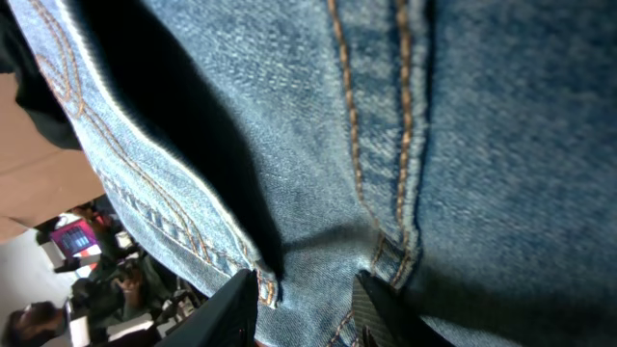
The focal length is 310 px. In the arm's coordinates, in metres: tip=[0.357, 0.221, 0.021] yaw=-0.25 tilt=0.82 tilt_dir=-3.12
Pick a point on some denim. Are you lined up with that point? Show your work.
Denim: pixel (337, 120)
Where the gripper would land, going straight down: (321, 273)
Error right in the image ≈ 0.004 m
Error up in the image ≈ 0.055 m
Image right, in the arm's axes = (cos(yaw), sin(yaw)) = (cos(-0.25), sin(-0.25)) = (0.969, -0.247)
Image up, in the arm's axes = (-sin(yaw), cos(yaw)) = (0.247, 0.969)
Move = error right · image right + error up · image up = 0.004 · (0.969, -0.247) + 0.055 · (0.247, 0.969) = (0.017, 0.052) m
Goal = tip + move = (0.357, 0.221) + (0.017, 0.052) = (0.374, 0.273) m
Distance to move = √(0.017² + 0.052²) = 0.055 m
Lined up (within 0.02 m)? 0.055 ≥ 0.02, so no
